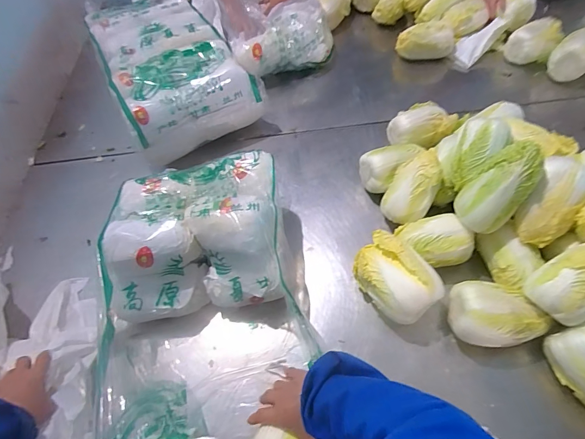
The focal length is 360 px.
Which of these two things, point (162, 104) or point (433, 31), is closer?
point (162, 104)

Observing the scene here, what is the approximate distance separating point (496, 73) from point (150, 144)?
0.996 meters

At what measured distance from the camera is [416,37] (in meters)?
1.066

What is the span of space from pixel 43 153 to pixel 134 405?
93.6cm

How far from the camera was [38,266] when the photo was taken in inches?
34.35

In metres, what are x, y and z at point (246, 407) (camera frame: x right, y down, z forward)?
(-0.081, 0.329, 0.643)

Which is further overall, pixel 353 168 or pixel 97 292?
pixel 353 168

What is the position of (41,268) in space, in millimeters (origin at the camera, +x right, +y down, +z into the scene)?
(-589, 114, 866)

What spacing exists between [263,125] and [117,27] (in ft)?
1.841

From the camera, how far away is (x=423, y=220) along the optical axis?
0.722 metres

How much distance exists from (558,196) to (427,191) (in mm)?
216

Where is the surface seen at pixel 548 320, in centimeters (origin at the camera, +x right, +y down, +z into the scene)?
(42.9, 16.9, 60.2)

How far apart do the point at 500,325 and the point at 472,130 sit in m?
0.366

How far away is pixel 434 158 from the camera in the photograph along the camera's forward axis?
730mm

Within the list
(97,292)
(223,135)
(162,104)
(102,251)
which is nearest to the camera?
(102,251)

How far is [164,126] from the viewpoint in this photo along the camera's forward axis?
912mm

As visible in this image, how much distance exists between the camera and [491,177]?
24.80 inches

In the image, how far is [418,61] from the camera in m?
1.120

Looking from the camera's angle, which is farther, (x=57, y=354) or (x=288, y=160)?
(x=288, y=160)

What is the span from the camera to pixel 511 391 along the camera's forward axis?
0.607 meters

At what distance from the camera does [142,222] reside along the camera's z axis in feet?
2.210

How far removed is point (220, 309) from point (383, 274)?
13.02 inches

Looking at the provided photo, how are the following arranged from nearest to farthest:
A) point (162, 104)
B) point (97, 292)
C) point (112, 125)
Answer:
1. point (97, 292)
2. point (162, 104)
3. point (112, 125)
